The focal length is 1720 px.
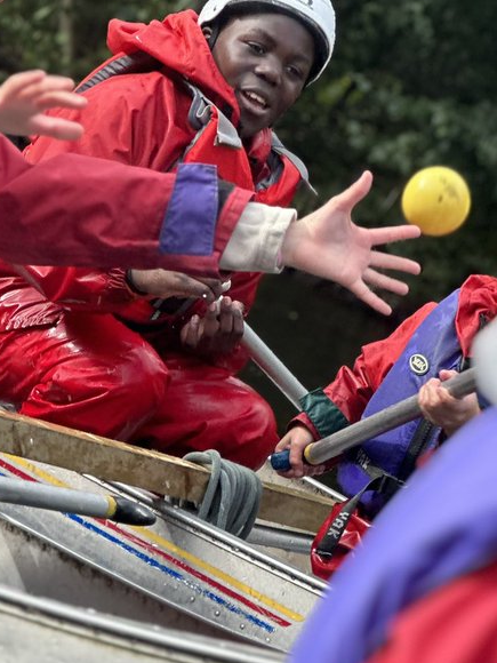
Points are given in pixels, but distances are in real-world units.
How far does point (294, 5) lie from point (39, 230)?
2058 millimetres

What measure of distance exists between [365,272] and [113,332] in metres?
1.96

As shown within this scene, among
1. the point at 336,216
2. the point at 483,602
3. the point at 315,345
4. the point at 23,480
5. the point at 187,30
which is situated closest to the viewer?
the point at 483,602

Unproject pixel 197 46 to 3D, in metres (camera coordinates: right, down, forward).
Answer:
(-0.16, -0.87, 5.21)

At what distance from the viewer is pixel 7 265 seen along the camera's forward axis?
530cm

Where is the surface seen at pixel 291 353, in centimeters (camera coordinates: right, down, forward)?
(35, 18, 1405)

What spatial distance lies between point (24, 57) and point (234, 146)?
12.5 metres

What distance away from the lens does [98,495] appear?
399cm

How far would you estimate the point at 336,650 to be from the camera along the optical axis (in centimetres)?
153

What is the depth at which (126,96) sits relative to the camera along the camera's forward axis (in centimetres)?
515

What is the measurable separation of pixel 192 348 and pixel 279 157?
28.1 inches

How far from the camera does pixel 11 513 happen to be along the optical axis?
4.50 m

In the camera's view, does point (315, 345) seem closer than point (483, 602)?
No

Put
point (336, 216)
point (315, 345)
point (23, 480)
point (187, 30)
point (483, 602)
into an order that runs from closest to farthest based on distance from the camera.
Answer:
point (483, 602) < point (336, 216) < point (23, 480) < point (187, 30) < point (315, 345)

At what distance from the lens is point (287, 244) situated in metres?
3.32

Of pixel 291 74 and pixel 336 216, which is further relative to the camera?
pixel 291 74

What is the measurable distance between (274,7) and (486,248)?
1158cm

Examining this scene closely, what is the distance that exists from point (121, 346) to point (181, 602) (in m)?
0.89

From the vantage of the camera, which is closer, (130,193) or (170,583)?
(130,193)

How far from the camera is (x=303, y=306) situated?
1620 cm

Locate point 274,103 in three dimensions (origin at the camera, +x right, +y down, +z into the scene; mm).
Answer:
(82, -714, 5375)

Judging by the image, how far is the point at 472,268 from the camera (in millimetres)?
16873

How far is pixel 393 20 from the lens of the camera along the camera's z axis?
1661 centimetres
